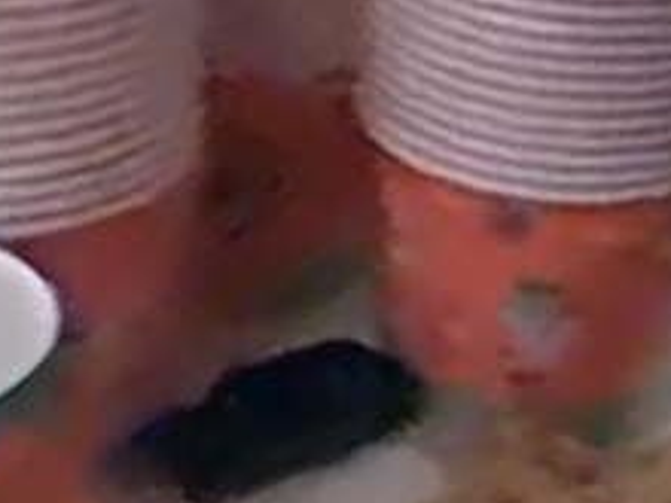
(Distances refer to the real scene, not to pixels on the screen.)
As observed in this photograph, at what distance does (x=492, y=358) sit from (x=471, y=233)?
0.188 feet

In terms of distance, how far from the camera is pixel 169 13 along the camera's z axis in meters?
0.913

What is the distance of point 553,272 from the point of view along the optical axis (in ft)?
3.068

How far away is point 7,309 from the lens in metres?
0.792

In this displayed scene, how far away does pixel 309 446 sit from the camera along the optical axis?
0.981 m

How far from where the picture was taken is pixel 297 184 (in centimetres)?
94.9

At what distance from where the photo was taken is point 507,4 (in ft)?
3.346

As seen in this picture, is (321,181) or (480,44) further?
(480,44)

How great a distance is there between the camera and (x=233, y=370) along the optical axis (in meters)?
0.985

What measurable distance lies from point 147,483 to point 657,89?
300mm

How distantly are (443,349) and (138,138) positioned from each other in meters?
0.159

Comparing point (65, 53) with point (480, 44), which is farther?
point (480, 44)

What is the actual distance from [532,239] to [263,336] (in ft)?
0.431

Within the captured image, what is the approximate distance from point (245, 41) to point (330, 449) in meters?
0.189

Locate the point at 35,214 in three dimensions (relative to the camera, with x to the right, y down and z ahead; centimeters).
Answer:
(-12.7, -1.5, 95.5)

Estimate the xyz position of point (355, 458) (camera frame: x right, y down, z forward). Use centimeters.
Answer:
(0.9, 9.3, 98.0)

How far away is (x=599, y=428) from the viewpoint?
95.3 centimetres

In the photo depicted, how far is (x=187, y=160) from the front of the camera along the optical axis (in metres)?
0.949

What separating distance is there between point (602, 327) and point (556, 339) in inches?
0.82

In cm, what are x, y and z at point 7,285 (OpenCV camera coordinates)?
(-11.6, 1.2, 79.7)
